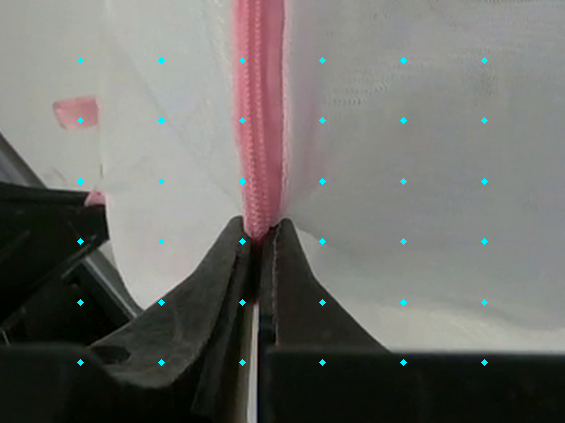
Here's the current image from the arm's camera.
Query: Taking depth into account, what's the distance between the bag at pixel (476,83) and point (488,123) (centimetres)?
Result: 1.2 cm
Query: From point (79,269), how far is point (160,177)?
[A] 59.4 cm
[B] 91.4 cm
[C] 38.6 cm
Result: C
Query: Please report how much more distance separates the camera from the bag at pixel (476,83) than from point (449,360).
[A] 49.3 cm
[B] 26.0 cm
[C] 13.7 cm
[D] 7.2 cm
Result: C
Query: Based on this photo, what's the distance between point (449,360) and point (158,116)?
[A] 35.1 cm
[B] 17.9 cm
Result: B
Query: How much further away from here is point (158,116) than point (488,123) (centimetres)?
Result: 2.7 cm
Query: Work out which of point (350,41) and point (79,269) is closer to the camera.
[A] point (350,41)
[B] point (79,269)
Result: A
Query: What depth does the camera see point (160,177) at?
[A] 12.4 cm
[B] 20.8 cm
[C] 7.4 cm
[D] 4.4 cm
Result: B
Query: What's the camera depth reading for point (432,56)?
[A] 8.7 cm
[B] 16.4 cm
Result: B
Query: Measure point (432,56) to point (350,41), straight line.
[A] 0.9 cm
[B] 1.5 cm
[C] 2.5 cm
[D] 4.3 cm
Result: C
